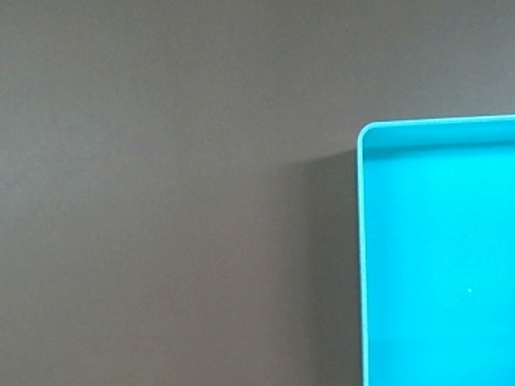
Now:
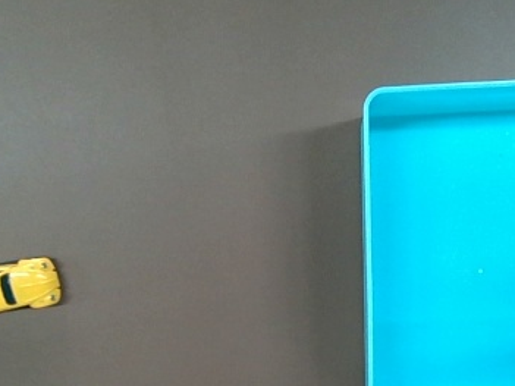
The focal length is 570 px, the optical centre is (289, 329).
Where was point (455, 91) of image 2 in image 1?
[442, 127]
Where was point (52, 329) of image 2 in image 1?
[65, 347]
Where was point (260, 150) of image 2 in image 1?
[262, 179]
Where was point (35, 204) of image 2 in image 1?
[52, 230]
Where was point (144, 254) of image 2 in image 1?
[153, 276]
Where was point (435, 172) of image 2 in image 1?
[425, 199]
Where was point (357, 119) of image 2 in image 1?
[352, 151]
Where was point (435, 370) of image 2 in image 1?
[428, 385]
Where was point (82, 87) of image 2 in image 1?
[98, 122]
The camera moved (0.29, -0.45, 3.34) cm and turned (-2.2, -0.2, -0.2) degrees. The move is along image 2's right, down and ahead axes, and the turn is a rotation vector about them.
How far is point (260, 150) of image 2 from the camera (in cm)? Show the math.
In image 1: (262, 179)
Lens distortion: small
With the camera's turn undone = (262, 179) rotated by (2.2, 0.2, 0.2) degrees = (264, 155)
Parallax in y = 155 − 150 = 5 px, too small to triangulate
Depth by eye ≈ 52.4 cm
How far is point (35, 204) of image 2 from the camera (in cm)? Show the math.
In image 1: (52, 230)
Lens distortion: small
With the camera's turn undone = (52, 230) rotated by (2.2, 0.2, 0.2) degrees = (53, 207)
Parallax in x = 53 − 35 = 18 px
Pixels from centre = 53 − 289 = -236 px
Depth = (focal length × move right − pixels from centre × move ahead) / parallax = (570 × 0.29 − (-236) × 3.34) / 18 = (165.3 − (-788.24)) / 18 = 953.54 / 18 = 53.0 cm
